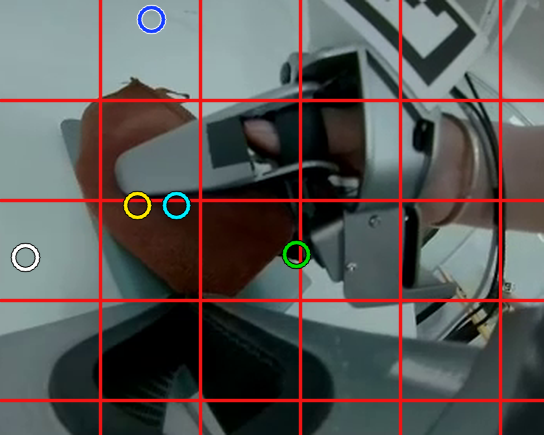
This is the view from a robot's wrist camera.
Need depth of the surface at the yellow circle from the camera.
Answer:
11.4 cm.
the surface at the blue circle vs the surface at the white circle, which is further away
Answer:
The surface at the blue circle.
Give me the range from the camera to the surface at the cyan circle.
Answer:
11.8 cm.
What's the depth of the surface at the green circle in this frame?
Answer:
16.2 cm.
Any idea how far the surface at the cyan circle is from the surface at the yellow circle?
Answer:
2.3 cm.
